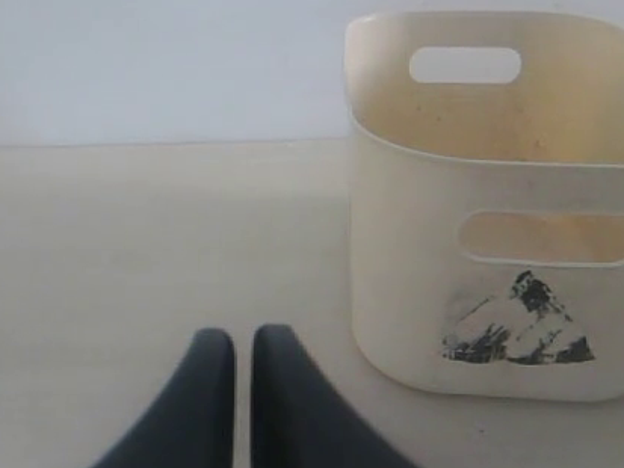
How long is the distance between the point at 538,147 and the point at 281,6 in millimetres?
240

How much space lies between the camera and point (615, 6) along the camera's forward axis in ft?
2.169

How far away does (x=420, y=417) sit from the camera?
0.396 meters

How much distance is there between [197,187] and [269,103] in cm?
11.7

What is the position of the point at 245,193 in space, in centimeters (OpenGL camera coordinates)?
(-5.4, 3.3, -60.5)

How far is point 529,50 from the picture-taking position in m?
0.534

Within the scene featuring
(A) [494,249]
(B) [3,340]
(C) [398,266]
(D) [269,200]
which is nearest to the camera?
(C) [398,266]

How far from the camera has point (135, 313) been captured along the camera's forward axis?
46.2 centimetres

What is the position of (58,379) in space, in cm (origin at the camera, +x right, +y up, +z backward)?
(-14.3, -8.2, -41.1)

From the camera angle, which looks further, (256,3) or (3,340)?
(256,3)

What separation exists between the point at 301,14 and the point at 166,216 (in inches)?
8.43

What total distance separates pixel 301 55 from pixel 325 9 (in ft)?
0.145

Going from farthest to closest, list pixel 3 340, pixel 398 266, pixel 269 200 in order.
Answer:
1. pixel 269 200
2. pixel 3 340
3. pixel 398 266

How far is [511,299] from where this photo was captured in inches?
14.56

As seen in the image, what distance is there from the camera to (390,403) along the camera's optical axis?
402mm

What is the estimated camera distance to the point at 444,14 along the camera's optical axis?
511 millimetres

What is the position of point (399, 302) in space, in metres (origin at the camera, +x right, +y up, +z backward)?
(0.044, -0.035, -0.384)

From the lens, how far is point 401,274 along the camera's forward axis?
1.227 ft

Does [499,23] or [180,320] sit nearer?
[180,320]

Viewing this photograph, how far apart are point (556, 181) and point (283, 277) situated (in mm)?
216

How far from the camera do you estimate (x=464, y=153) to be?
0.582 m

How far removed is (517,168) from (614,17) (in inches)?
16.17

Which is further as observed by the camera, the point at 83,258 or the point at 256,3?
the point at 256,3
